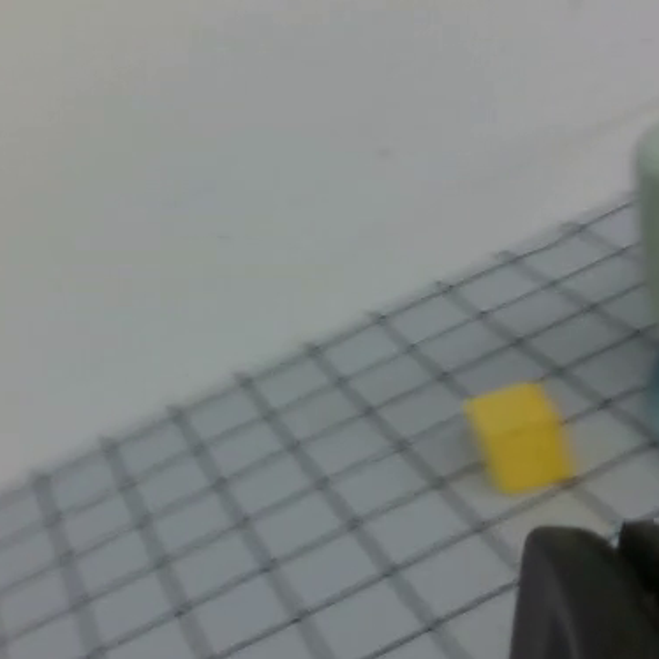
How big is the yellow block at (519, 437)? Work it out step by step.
Actual size ≈ 5.1 cm
Edge pixels: (503, 388), (536, 486)
Size in pixels = √((536 − 503)² + (486 − 388)²) = 103 px
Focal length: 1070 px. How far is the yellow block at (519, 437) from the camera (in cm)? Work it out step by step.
Distance = focal length × actual size ÷ size in pixels = 1070 × 5.1 ÷ 103 = 53.0 cm
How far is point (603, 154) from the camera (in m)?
0.731
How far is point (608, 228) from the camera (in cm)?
72.8
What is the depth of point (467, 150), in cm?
70.1
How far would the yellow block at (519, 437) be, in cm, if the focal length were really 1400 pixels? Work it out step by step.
Distance = focal length × actual size ÷ size in pixels = 1400 × 5.1 ÷ 103 = 69.3 cm
